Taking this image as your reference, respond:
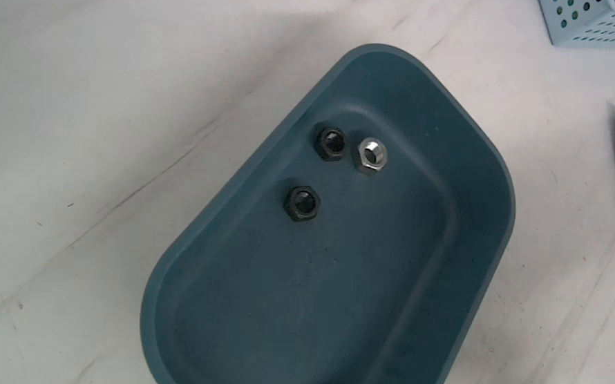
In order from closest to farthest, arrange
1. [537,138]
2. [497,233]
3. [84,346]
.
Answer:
[84,346], [497,233], [537,138]

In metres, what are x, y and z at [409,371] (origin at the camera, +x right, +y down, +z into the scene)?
(0.068, 0.111, 0.292)

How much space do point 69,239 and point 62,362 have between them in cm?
6.0

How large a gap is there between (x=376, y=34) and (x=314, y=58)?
0.066 meters

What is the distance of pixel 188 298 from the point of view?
11.40 inches

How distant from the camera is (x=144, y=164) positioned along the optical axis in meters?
0.304

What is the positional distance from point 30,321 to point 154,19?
181 mm

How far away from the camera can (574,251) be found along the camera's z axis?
0.424 m

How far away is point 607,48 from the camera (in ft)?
1.743

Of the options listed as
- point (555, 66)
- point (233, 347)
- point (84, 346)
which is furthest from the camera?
point (555, 66)

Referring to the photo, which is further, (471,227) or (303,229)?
(471,227)

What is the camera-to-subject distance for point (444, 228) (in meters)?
0.367

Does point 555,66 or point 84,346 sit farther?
point 555,66

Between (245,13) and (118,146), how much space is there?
127mm

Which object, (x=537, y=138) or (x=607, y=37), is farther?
(x=607, y=37)

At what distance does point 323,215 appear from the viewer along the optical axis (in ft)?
1.093

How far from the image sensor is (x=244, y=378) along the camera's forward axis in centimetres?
28.8

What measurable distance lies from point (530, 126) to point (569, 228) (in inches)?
4.18

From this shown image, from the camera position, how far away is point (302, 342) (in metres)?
0.306

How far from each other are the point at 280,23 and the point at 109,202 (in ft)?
0.557

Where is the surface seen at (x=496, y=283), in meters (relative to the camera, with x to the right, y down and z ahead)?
(0.166, 0.075, 0.377)

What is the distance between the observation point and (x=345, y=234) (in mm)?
336

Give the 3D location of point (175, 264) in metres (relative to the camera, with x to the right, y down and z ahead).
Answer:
(-0.059, 0.033, 0.236)
